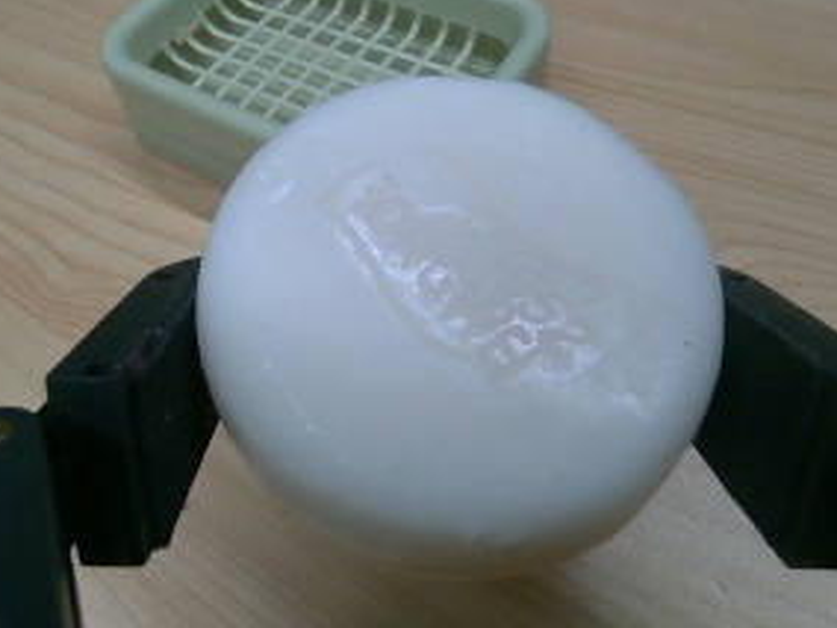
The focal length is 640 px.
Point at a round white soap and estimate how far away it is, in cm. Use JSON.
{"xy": [461, 299], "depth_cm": 6.9}
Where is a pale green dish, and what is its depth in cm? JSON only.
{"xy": [299, 16], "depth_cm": 21.5}
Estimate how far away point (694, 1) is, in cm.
23.0
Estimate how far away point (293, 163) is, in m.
0.078
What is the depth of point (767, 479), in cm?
7.5
